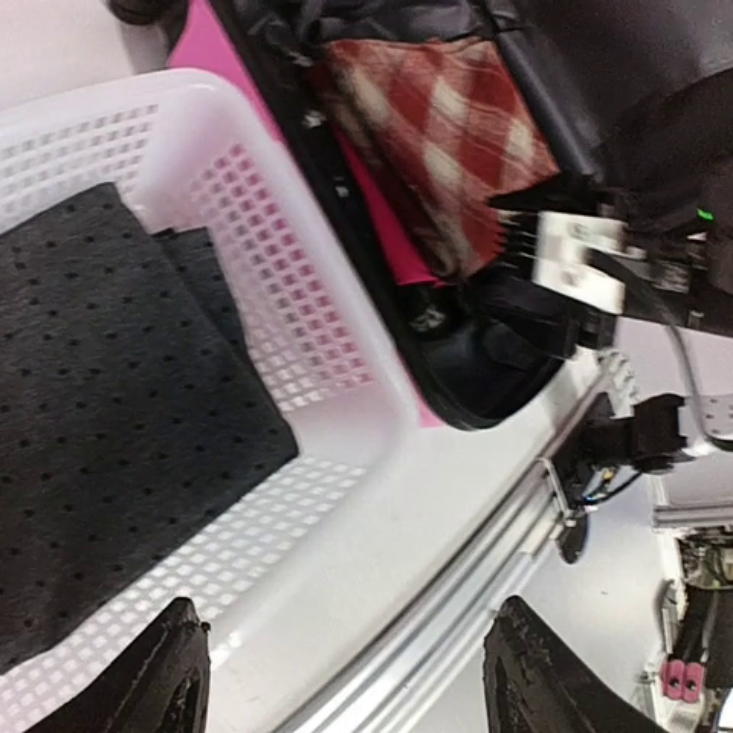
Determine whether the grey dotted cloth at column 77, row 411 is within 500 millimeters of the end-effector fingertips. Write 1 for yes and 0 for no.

1

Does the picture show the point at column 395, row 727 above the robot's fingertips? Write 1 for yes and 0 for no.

0

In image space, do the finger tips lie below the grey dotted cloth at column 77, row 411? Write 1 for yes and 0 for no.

1

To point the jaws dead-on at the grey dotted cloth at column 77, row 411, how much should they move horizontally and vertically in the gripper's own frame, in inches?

left: 5.8 inches, down: 1.8 inches

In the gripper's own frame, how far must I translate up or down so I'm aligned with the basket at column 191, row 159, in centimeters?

up: 7.1 centimeters

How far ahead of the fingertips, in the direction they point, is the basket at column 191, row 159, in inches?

approximately 10.2 inches

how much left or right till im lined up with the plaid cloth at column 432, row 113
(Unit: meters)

right: 0.071 meters

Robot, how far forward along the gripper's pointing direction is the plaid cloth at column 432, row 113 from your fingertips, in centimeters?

approximately 41.3 centimeters

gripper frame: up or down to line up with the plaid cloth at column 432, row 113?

up

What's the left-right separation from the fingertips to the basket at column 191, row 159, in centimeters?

left: 9.9 centimeters

